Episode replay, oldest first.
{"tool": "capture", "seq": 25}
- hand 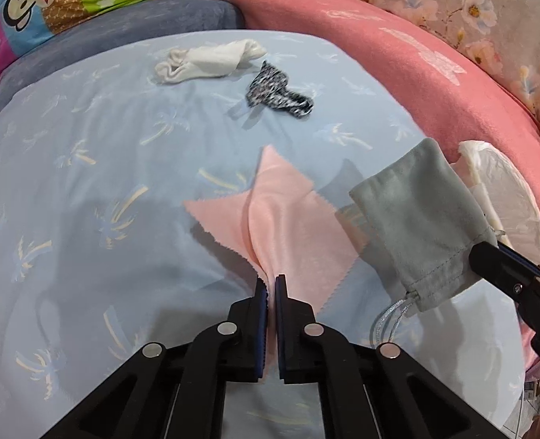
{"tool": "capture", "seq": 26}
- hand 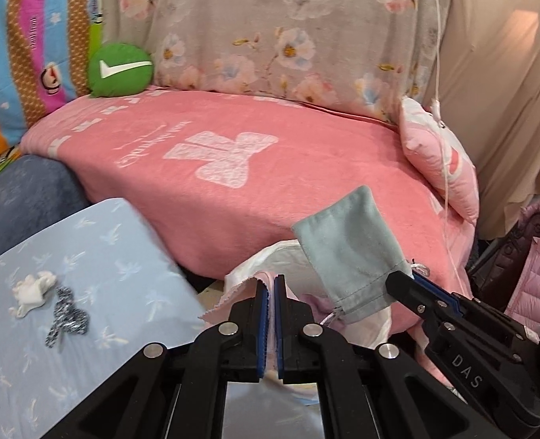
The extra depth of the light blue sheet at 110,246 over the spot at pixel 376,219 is 18.7 cm.
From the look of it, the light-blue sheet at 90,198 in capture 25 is 14.8 cm from the camera.
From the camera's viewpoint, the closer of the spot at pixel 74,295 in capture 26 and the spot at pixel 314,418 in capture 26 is the spot at pixel 314,418 in capture 26.
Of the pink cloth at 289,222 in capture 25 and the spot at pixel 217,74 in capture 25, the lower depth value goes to the pink cloth at 289,222 in capture 25.
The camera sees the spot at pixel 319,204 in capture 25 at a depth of 17.1 cm.
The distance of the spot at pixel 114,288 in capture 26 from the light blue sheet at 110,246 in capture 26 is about 9.1 cm.
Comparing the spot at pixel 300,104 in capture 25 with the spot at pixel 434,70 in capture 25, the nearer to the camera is the spot at pixel 300,104 in capture 25.
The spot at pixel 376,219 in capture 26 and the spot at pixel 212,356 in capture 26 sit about 15.5 cm from each other.
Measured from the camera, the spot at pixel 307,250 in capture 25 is 15.1 cm away.
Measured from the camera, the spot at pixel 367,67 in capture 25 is 38.6 cm away.
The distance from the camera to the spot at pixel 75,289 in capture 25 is 11.6 cm.
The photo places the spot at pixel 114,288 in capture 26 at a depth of 30.7 cm.
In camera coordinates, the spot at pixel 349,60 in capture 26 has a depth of 72.8 cm.
